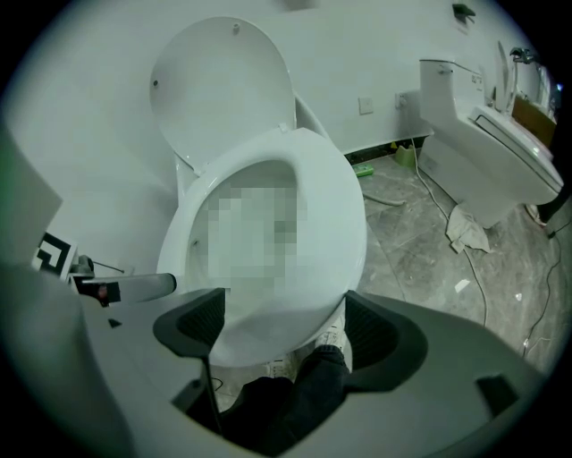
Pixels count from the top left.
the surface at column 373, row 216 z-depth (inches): 21.6
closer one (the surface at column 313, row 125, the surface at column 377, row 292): surface at column 313, row 125
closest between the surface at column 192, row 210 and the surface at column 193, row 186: surface at column 192, row 210
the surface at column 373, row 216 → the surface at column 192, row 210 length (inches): 26.2
